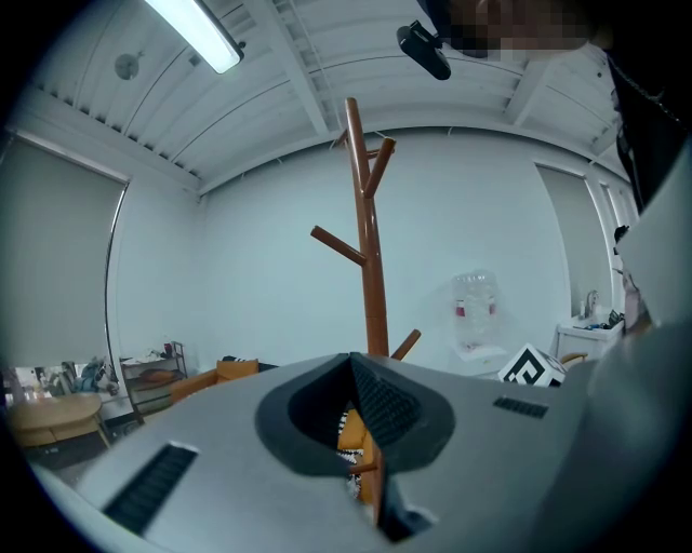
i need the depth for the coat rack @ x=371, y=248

23.8 cm

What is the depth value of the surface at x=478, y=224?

104.1 cm

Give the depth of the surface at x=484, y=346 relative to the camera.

78.2 cm

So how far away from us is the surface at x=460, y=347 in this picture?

86.9 cm

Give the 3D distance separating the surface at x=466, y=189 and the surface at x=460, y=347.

123.4 cm

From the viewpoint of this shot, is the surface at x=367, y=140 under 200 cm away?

yes

